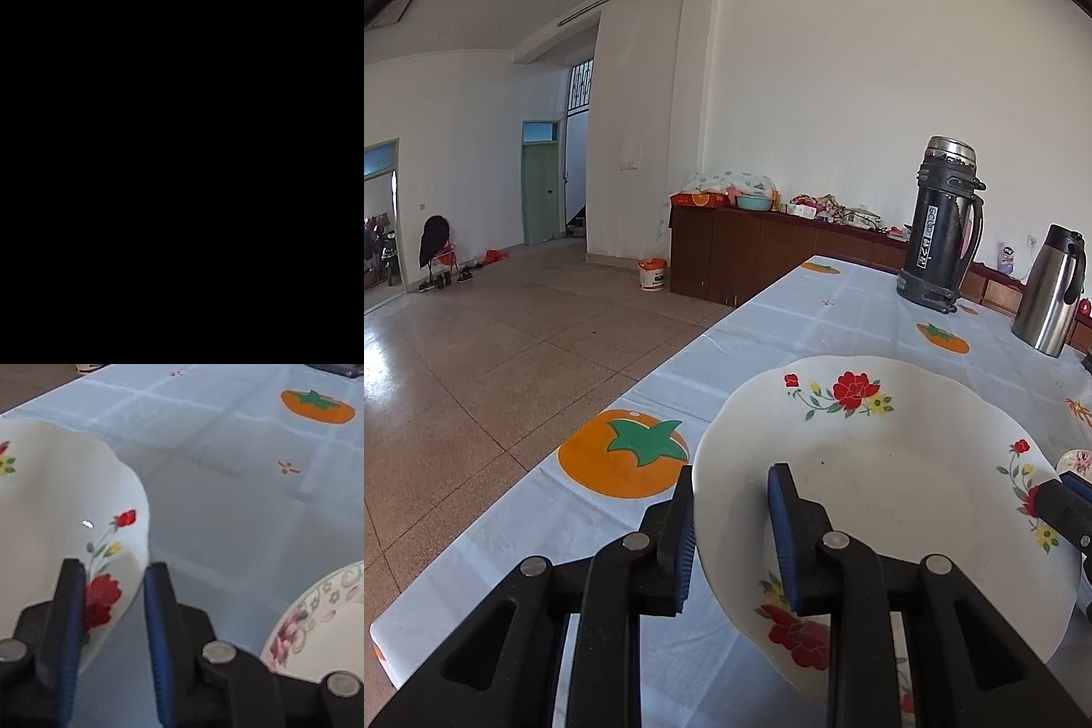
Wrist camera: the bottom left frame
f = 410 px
The distance from the tablecloth at (243, 454) to the surface at (18, 721) is 29.7 centimetres.
A straight line from the surface at (354, 561) to the surface at (355, 475) would be 10.5 centimetres long.
The 3D distance between the surface at (33, 531) and the surface at (57, 634) comes to 10.5 centimetres.
In this image, the depth of the tablecloth at (243, 454) is roughly 33.0 centimetres.
Between the surface at (355, 475) and the surface at (18, 721), the object deeper in the scene is the surface at (355, 475).
Looking at the surface at (25, 397) and the surface at (33, 531), what sits nearer the lens is the surface at (33, 531).
The estimated depth of the surface at (57, 634) from the camera is 8.3 centimetres.
The surface at (354, 561) sits 23.9 centimetres from the camera.
